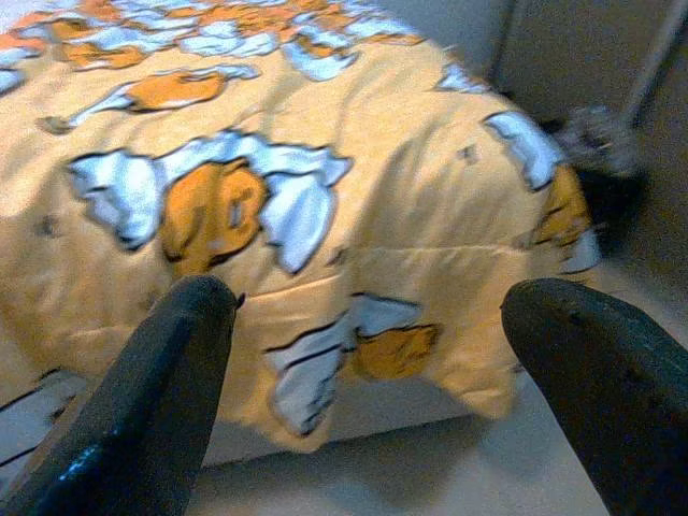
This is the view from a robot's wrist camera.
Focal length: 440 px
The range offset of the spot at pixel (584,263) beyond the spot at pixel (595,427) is fifty-eight centimetres.
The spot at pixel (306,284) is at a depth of forty-five centimetres.
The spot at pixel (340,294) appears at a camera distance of forty-seven centimetres.
